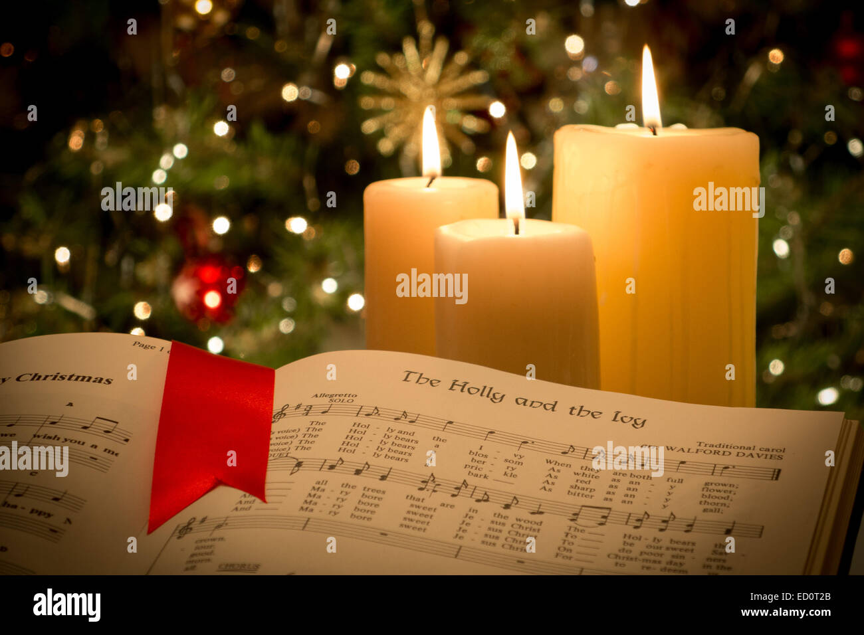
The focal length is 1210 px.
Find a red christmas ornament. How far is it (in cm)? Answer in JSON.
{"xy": [208, 289], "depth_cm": 74.3}
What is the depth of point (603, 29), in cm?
77.4
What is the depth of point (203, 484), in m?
0.37
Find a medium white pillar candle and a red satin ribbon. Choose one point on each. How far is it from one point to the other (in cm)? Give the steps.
Medium white pillar candle: pixel (519, 293), depth: about 37.2 cm
Red satin ribbon: pixel (209, 430), depth: about 38.3 cm
Offset across the image: about 10.7 cm
Depth offset = 38.3 - 37.2 = 1.1 cm
Distance = sqrt(offset across the image^2 + depth offset^2) = sqrt(10.7^2 + 1.1^2) = 10.8 cm
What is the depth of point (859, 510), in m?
0.33
